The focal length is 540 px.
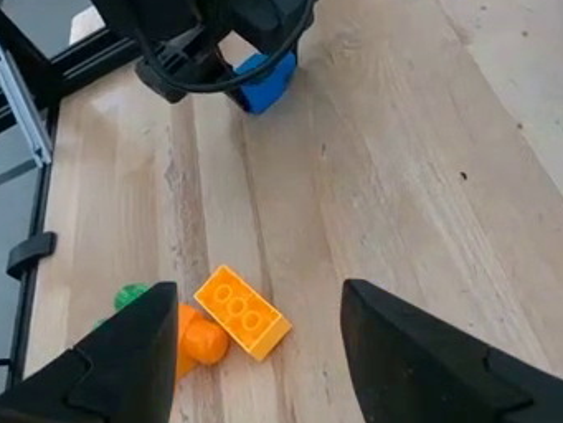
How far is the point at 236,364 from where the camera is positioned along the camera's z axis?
358 mm

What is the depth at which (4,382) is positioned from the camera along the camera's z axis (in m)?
0.420

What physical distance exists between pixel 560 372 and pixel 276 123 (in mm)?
278

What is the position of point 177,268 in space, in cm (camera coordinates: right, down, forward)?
(-8.5, 4.6, 42.3)

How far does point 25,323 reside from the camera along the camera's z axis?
459 mm

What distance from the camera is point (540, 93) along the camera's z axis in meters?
0.383

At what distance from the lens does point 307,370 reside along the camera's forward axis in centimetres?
33.7

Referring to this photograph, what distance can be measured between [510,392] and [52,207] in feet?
1.774

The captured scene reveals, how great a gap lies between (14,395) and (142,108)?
533 mm

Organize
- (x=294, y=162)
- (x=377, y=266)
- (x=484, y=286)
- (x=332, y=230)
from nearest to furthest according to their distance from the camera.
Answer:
(x=484, y=286), (x=377, y=266), (x=332, y=230), (x=294, y=162)

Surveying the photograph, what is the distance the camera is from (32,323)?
45.5cm

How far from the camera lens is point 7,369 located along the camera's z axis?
43.1 cm

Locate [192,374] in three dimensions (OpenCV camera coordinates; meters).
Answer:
(-0.063, 0.114, 0.366)

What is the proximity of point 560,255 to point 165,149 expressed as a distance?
336 millimetres

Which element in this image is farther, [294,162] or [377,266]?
[294,162]

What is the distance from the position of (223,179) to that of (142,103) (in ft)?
0.571

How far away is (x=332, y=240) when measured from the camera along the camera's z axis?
382 millimetres

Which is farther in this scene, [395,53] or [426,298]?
[395,53]

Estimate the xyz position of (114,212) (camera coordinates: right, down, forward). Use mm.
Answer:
(-159, 1, 489)

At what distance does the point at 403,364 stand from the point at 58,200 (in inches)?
20.53

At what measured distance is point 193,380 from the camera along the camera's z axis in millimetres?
363

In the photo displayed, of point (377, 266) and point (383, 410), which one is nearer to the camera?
point (383, 410)

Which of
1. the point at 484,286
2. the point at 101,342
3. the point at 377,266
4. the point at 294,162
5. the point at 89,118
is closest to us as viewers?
the point at 101,342
